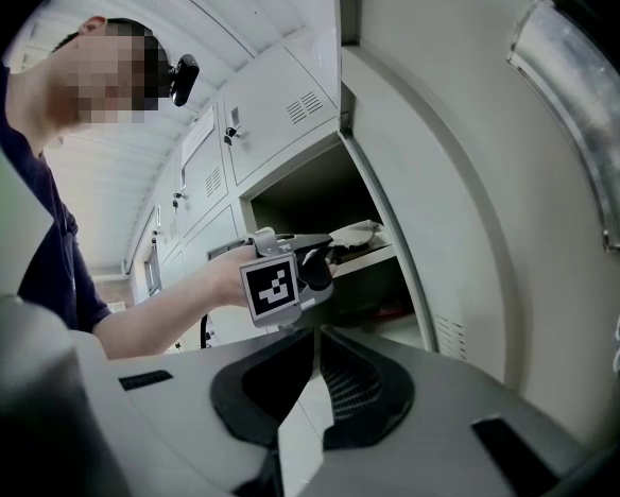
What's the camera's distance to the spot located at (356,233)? It's roughly 32.2 cm from the lens.
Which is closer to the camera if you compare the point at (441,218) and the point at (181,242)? The point at (441,218) is closest.
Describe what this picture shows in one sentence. A person in a dark top with a pixelated face reaches toward an open grey metal locker with a device bearing a black-and-white square marker on their hand, seen from above a gripper with black jaws.
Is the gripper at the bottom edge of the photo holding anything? No, nothing can be seen held between its black jaws.
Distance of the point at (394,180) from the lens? Maybe 16.4 cm.
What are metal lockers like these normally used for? Storing belongings securely
